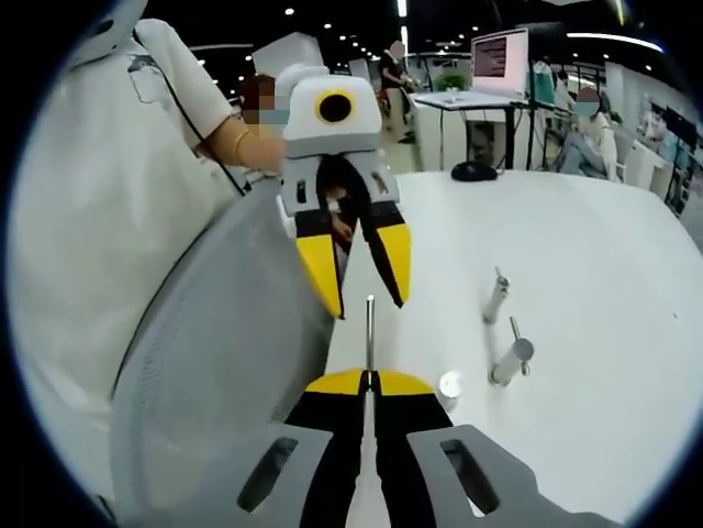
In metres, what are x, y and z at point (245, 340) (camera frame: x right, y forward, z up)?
(-0.130, 0.224, -0.080)

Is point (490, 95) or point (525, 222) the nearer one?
point (525, 222)

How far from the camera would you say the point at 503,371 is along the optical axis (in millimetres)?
156

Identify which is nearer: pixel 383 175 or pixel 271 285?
pixel 383 175

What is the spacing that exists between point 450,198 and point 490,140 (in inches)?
90.56

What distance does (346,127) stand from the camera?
0.479ft

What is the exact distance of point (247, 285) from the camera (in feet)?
0.78

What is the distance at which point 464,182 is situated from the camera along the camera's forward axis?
452 millimetres

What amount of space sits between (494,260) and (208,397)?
15.19 inches

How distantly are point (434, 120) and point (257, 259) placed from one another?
199.9 cm

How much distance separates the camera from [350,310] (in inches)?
10.92

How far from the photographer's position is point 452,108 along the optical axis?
17.01 inches

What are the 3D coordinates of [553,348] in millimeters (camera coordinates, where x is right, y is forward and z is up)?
(204, 178, -87)

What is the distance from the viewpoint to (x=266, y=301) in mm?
257

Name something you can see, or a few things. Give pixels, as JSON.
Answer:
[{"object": "cotter pin", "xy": [370, 328]}]

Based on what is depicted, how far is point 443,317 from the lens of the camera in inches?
9.62

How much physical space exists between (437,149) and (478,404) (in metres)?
2.10

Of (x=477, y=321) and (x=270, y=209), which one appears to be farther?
(x=270, y=209)
